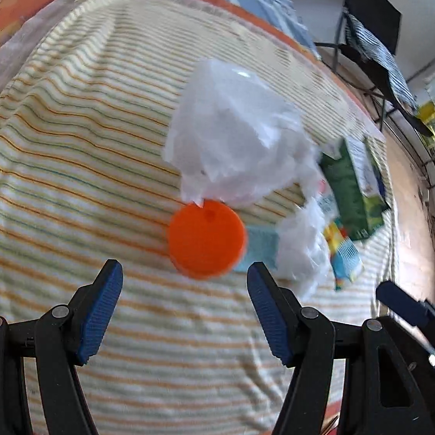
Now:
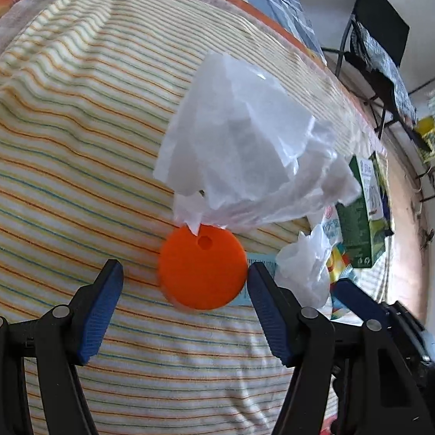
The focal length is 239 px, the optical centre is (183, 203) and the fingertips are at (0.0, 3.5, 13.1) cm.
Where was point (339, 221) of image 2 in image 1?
[334, 197]
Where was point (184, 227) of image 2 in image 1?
[190, 204]
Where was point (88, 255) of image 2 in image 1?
[112, 229]
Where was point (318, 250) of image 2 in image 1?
[313, 219]
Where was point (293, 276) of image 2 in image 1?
[292, 245]
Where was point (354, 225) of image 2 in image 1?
[350, 202]
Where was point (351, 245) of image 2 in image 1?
[349, 219]
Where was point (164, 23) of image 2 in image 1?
[162, 32]
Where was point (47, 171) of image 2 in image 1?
[73, 161]
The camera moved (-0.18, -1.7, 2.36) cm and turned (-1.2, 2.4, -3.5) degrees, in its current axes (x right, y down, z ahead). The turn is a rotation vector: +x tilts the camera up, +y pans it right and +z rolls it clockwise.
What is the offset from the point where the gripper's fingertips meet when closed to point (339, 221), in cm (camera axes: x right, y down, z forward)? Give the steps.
Match in image 1: (334, 197)
Lens distortion: too large to triangulate
Estimated depth ≈ 17.2 cm
Right of the camera ≈ 13.3 cm
Down from the camera ≈ 1.5 cm
Offset = (right, down, depth) - fingertips = (13.3, 1.5, 17.2) - (0.0, 3.5, 13.1) = (13.3, -2.0, 4.1) cm
If I closed now, would that point be between the fingertips? no
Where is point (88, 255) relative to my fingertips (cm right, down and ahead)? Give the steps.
Match in image 1: (112, 229)
Lens distortion: too large to triangulate
Estimated depth ≈ 11.4 cm
Right of the camera ≈ -4.9 cm
Down from the camera ≈ 2.6 cm
Offset = (right, down, depth) - fingertips = (-4.9, 2.6, 11.4) - (0.0, 3.5, 13.1) = (-4.9, -0.9, -1.7) cm
If I closed now, would that point be between the fingertips? maybe
